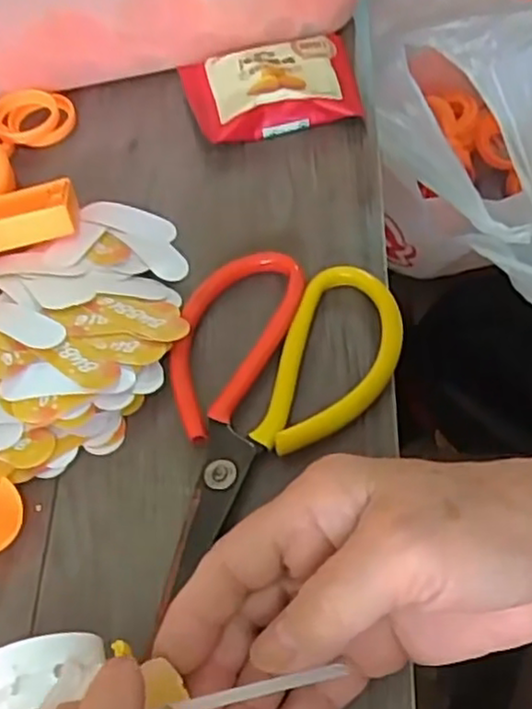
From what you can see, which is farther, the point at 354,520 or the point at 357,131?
the point at 357,131

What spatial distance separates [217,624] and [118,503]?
0.074m

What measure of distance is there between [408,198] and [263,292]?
0.254 meters

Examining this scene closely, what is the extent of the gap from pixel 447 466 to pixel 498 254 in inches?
13.18

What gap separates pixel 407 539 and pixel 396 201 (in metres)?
0.410

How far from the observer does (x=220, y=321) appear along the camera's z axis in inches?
12.41

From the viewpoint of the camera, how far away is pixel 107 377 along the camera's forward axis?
0.280 metres

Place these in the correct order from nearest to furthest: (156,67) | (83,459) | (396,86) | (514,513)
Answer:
1. (514,513)
2. (83,459)
3. (156,67)
4. (396,86)

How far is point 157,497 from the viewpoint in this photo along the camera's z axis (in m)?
0.270

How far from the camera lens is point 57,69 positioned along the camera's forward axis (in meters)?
0.394

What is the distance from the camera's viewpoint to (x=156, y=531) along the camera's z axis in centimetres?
25.9

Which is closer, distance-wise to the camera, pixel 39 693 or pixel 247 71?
pixel 39 693

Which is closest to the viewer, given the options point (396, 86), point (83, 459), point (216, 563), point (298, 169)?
point (216, 563)

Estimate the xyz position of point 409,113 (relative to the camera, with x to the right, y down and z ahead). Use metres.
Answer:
(0.099, -0.164, 0.512)

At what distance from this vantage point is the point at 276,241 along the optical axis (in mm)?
330

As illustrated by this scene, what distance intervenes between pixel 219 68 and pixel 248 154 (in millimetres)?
51

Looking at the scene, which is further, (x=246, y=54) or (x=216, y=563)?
(x=246, y=54)

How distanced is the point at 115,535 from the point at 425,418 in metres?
0.395

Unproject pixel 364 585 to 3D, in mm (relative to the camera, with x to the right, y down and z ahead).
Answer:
(27, 62, 185)

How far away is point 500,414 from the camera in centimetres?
58.2

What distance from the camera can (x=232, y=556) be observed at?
0.212 m

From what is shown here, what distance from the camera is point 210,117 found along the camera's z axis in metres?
0.371

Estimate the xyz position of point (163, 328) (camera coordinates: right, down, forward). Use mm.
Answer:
(-42, -10, 298)
